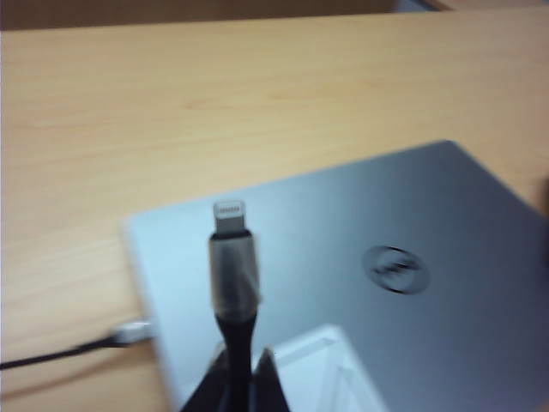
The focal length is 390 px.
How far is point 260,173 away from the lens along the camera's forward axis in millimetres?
362

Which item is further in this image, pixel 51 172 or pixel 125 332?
pixel 51 172

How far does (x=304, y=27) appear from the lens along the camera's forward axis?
624 mm

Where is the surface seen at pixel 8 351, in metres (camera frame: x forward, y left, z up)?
(0.223, 0.157, -0.083)

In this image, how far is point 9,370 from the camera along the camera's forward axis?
216 mm

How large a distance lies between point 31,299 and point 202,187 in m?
0.149

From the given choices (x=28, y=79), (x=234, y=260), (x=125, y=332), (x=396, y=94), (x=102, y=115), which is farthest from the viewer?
(x=396, y=94)

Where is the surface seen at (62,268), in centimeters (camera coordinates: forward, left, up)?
(26.5, 14.9, -4.1)

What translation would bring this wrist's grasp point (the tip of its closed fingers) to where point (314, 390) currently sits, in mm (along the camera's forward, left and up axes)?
(116, -27, -61)

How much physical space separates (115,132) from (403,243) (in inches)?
11.11

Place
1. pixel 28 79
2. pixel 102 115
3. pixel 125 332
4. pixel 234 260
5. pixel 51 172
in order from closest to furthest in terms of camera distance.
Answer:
pixel 234 260 < pixel 125 332 < pixel 51 172 < pixel 102 115 < pixel 28 79

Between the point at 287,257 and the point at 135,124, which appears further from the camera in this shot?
the point at 135,124

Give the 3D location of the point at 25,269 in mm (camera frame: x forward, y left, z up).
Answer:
(261, 171, -41)

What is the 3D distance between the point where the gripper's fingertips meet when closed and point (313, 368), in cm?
13.7

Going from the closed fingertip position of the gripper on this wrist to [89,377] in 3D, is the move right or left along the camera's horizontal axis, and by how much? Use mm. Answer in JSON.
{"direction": "left", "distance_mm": 98}

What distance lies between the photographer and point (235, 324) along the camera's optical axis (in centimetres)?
8.0

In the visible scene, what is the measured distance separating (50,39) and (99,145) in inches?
9.31

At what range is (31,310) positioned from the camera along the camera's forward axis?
242mm

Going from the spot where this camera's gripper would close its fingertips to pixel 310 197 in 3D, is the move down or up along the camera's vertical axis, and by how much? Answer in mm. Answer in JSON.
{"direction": "up", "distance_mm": 45}

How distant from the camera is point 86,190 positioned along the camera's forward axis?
0.317 m

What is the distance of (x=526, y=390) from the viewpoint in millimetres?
230

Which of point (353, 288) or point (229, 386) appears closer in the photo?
point (229, 386)

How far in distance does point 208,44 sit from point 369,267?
406 mm

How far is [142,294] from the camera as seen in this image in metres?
0.259

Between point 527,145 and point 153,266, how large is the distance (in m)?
0.443

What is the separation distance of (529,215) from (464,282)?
0.377ft

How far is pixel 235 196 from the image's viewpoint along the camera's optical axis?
305 mm
